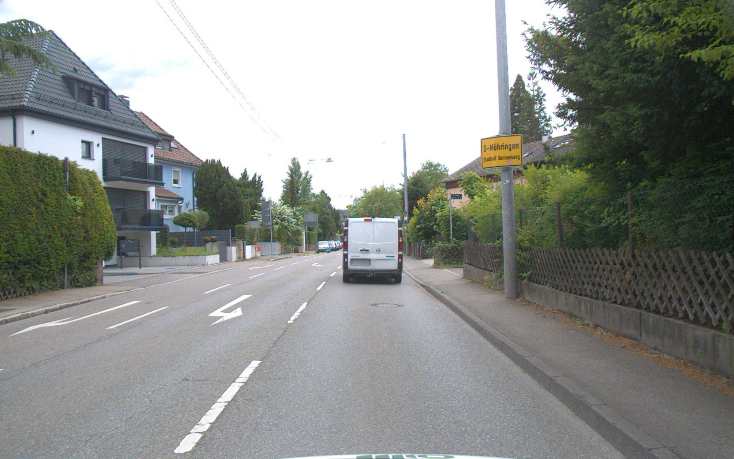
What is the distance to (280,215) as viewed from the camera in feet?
222

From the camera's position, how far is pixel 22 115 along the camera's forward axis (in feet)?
94.9

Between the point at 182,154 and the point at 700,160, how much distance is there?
49.7m

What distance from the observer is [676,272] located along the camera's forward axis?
21.3 feet

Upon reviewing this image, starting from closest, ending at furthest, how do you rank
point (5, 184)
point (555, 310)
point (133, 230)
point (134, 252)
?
point (555, 310) → point (5, 184) → point (133, 230) → point (134, 252)

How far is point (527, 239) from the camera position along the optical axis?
39.4 ft

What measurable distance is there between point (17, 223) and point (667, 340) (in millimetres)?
14706

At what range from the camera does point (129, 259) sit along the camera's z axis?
1459 inches

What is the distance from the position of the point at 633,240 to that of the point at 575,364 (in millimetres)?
3045

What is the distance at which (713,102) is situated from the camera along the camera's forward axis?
6730mm

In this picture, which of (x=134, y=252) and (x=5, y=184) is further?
(x=134, y=252)

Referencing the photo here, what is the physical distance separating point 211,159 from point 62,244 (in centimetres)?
3226

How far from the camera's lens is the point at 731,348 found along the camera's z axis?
532 cm

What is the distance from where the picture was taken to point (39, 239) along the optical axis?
1622cm

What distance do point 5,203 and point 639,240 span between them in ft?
45.5

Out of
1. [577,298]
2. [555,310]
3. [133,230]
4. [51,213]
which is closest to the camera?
[577,298]

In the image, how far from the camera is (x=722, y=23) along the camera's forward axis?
4664mm

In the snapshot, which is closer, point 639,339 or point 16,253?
point 639,339

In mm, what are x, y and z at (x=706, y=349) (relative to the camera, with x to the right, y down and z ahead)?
(3191, 1129, 5903)

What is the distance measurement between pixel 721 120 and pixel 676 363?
8.83 feet

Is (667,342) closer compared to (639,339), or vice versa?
(667,342)

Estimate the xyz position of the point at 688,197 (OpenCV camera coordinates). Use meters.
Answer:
(3.57, -0.30, 6.99)

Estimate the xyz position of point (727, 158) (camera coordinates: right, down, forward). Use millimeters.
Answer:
(3927, -710, 6842)
